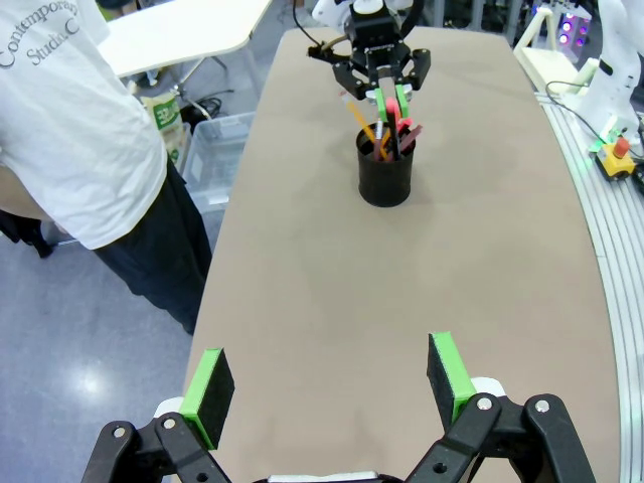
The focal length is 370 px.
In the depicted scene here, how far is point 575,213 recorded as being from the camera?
20.19 inches

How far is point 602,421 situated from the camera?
0.350 metres

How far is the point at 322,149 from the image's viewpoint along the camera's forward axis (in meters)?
0.625

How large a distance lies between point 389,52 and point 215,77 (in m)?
2.397

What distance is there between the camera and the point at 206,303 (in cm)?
49.9

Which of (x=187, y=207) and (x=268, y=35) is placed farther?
(x=268, y=35)

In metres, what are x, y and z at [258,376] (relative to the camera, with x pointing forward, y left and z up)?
(0.442, 0.088, -0.165)

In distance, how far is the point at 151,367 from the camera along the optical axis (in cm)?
138.1

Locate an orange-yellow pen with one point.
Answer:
[358, 116]

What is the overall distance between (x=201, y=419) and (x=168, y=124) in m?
1.925

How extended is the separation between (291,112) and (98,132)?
1.253 feet

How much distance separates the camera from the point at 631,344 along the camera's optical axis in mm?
513

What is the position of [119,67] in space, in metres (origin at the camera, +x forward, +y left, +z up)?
(0.936, 0.665, 0.576)

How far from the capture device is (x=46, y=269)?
67.26 inches

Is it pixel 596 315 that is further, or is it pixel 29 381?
pixel 29 381

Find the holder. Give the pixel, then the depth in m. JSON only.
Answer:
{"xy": [384, 179], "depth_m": 0.505}

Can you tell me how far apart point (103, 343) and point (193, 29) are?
1.394 m

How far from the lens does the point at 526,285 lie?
0.464 meters

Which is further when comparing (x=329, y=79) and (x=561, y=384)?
(x=329, y=79)
